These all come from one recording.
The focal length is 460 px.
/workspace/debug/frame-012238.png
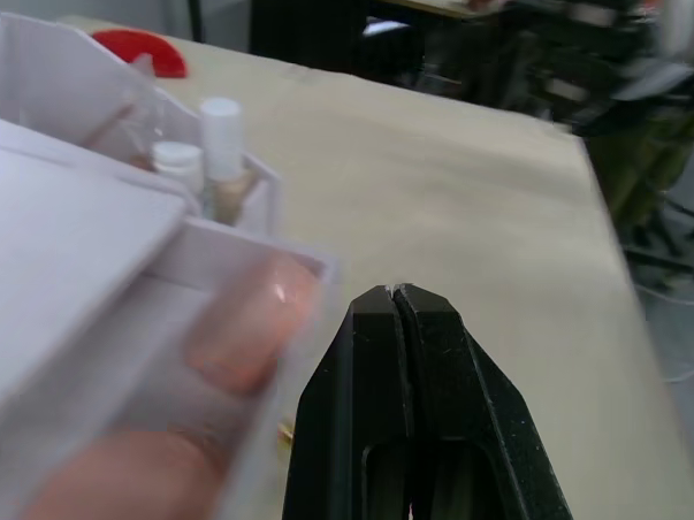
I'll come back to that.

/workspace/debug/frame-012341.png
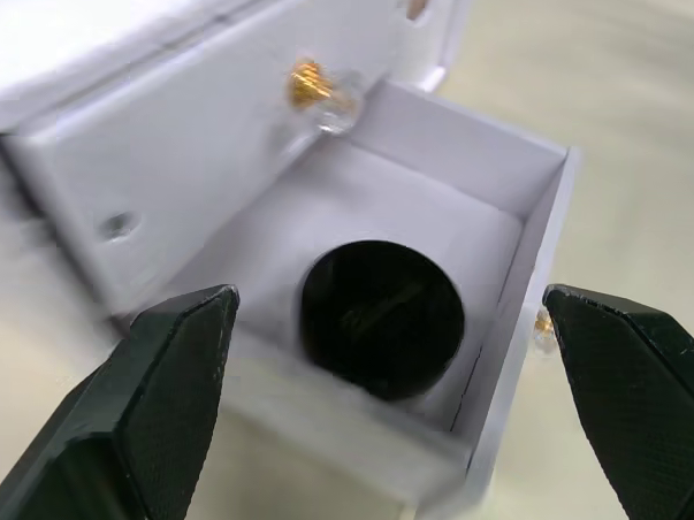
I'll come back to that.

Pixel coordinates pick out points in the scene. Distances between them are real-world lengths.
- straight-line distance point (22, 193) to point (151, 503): 5 cm.
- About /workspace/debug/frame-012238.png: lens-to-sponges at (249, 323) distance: 16 cm.
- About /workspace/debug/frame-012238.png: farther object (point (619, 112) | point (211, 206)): Point (211, 206).
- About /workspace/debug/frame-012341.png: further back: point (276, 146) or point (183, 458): Point (276, 146).
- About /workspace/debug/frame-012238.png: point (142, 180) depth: 19 cm.
